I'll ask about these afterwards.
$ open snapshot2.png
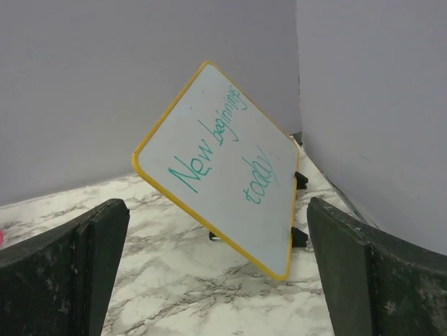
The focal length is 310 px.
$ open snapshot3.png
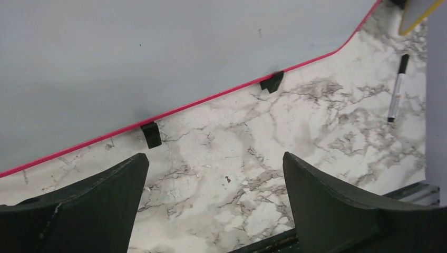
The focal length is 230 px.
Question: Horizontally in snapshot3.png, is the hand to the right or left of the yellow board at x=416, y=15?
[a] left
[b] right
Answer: a

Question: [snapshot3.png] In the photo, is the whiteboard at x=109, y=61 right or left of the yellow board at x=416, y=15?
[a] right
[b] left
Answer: b

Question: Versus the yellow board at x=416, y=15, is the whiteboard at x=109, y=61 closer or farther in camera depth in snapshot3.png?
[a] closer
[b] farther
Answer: a

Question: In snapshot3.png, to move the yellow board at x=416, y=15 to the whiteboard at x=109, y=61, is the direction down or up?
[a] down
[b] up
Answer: a

